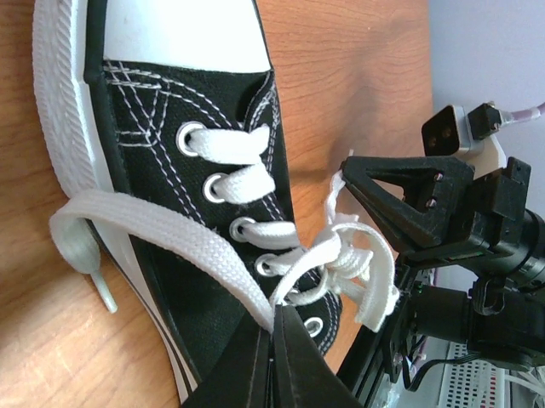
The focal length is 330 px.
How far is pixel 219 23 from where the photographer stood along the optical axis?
9.8 centimetres

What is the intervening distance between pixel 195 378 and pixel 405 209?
0.167 meters

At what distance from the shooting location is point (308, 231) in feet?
0.736

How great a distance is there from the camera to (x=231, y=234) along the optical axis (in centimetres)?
10.6

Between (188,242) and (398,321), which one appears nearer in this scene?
(188,242)

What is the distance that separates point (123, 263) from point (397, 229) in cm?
18.9

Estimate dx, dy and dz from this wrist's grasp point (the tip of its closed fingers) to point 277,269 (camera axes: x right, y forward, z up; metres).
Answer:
(0.002, 0.019, 0.012)

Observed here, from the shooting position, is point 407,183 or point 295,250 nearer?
point 295,250

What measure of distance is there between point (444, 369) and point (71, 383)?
80.0 centimetres

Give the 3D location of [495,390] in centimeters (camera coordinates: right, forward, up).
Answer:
(44.5, 64.9, -36.5)

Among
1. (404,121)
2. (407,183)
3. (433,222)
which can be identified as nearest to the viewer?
(433,222)

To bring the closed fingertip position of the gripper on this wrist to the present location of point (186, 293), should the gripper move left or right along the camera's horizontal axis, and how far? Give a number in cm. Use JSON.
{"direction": "left", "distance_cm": 2.6}

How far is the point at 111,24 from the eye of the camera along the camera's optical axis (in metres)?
0.078

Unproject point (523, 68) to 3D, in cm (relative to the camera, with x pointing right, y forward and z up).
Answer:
(39.7, 51.5, 21.5)

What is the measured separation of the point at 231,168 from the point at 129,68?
0.124 ft

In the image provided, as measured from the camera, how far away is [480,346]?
13.99 inches

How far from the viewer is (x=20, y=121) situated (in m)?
0.092

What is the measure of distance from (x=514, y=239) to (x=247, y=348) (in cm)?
19.2

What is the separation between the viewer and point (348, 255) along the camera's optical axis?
11.5 centimetres

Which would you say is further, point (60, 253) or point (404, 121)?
point (404, 121)

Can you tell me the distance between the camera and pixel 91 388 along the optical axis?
110mm

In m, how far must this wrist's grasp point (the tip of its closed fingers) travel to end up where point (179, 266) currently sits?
0.032

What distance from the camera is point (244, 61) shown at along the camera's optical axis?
10.9 cm

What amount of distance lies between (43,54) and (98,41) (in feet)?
0.054

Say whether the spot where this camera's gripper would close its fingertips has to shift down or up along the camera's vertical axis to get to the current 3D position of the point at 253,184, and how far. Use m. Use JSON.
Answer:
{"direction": "up", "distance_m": 0.041}

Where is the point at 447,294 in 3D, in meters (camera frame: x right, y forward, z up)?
(0.217, 0.402, -0.108)

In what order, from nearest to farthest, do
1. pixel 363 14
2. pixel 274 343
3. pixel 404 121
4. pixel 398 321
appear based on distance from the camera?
pixel 274 343 < pixel 363 14 < pixel 398 321 < pixel 404 121
